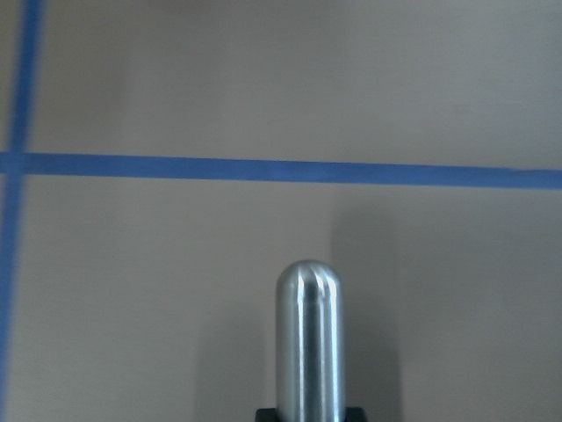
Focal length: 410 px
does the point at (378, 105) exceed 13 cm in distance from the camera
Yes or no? Yes
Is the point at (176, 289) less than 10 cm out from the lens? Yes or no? No
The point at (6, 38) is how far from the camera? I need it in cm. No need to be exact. 19 cm
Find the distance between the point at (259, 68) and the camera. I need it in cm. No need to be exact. 19 cm
